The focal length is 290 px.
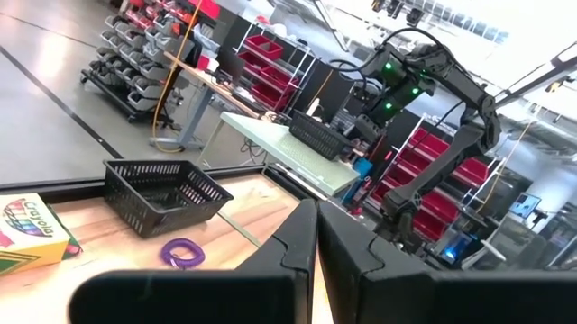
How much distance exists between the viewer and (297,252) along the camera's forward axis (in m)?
0.067

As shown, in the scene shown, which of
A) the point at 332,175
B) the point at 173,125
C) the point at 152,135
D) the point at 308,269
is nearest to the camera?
the point at 308,269

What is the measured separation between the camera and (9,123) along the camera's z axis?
1.799 metres

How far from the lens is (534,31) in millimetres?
2937

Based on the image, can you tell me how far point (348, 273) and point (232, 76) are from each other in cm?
305.6

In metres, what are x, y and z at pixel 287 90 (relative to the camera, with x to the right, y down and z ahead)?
(-0.058, -1.145, 4.500)

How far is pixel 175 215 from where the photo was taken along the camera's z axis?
36.4 cm

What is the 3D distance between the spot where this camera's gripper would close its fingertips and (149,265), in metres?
0.286

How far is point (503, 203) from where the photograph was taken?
353.2cm

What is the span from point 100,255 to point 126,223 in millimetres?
63

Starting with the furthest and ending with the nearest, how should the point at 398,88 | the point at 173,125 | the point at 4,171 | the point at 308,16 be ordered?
the point at 308,16 → the point at 173,125 → the point at 4,171 → the point at 398,88

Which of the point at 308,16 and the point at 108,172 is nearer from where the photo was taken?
the point at 108,172

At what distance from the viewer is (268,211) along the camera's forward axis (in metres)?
0.622

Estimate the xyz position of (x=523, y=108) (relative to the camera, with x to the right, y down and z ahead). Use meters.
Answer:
(2.881, -0.699, 3.580)

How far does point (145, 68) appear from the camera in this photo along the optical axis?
2.713m

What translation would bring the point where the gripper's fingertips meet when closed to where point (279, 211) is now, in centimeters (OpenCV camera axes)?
(-3.5, 8.6, 54.0)

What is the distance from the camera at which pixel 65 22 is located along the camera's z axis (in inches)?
153.76

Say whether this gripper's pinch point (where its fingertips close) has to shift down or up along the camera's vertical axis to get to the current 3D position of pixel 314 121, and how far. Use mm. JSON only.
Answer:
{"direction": "up", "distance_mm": 116}

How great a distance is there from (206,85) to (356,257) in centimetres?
272.7

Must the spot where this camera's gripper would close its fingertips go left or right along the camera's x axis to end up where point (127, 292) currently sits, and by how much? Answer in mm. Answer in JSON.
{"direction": "left", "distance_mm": 30}

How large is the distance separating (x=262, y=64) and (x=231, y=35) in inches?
30.45

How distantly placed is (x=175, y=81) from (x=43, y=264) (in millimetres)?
2913

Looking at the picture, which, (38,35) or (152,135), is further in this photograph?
(38,35)

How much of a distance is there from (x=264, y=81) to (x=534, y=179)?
3871 mm

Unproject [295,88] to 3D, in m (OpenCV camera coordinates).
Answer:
(0.066, -1.167, 4.474)

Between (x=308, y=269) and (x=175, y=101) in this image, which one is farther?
(x=175, y=101)

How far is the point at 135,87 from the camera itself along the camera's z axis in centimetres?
276.9
